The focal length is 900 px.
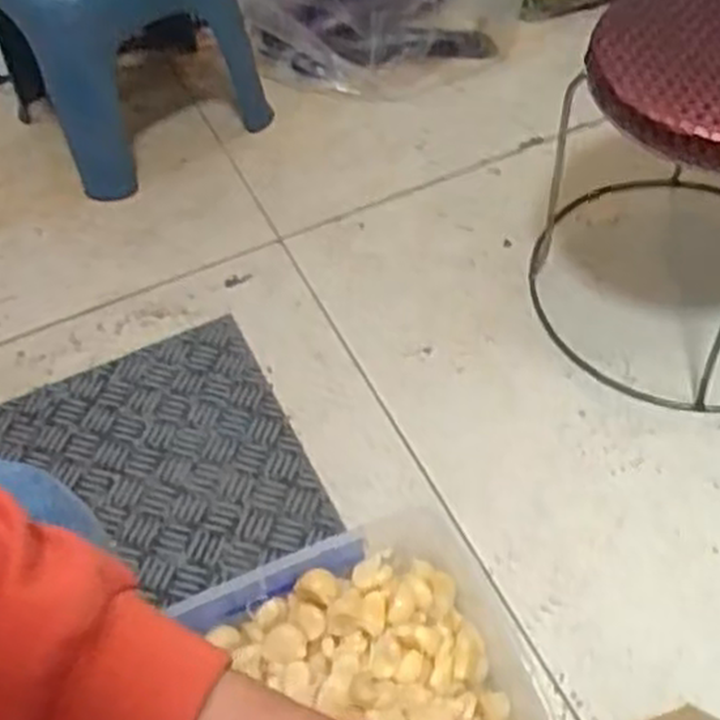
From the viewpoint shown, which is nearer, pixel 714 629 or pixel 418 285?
pixel 714 629

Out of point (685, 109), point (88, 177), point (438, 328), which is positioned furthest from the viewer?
point (88, 177)

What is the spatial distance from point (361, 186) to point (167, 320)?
0.300 meters

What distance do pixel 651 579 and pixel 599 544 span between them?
0.055 m

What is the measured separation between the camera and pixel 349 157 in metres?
1.170

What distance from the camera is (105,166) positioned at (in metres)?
1.130

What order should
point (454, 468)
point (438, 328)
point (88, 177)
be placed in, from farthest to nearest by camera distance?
point (88, 177) > point (438, 328) > point (454, 468)

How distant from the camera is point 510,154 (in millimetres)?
1151

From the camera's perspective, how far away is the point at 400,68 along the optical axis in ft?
4.067

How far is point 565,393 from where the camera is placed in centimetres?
93.2

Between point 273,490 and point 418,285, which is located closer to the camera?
point 273,490

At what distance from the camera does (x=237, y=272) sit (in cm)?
105.9

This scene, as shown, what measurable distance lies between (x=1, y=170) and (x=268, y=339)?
0.469 m

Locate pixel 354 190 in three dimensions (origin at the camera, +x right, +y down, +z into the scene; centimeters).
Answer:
(-0.6, -21.5, 113.7)

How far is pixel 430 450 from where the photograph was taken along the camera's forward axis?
2.965 feet

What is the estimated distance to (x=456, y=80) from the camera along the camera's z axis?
125.9 cm

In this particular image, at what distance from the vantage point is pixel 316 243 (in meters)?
1.083

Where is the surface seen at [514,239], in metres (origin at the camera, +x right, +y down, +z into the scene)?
(0.182, -0.142, 1.053)

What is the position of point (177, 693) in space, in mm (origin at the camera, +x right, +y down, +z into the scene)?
(-59, 109, 311)

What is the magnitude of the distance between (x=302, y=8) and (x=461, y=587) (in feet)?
2.625

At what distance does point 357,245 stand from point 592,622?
0.513m

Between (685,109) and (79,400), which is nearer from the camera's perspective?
(685,109)

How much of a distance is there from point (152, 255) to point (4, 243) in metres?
0.180
